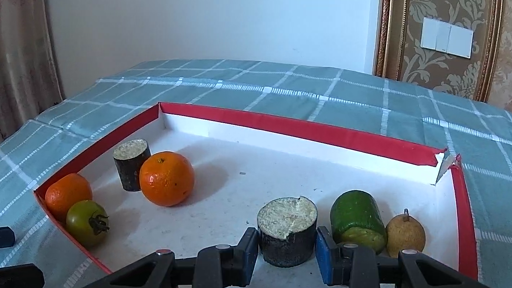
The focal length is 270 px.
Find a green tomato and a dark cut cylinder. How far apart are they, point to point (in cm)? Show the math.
Green tomato: pixel (87, 218), depth ≈ 14.7 cm
Dark cut cylinder: pixel (285, 221), depth ≈ 13.3 cm
Gap in the image plane ≈ 13.7 cm
Depth gap = 14.7 − 13.3 = 1.4 cm
Distance = √(gap in the image plane² + depth gap²) = √(13.7² + 1.4²) = 13.8 cm
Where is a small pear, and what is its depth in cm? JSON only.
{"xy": [406, 232], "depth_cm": 14.9}
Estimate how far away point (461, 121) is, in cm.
34.4
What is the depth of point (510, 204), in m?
0.199
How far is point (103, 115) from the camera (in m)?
0.352
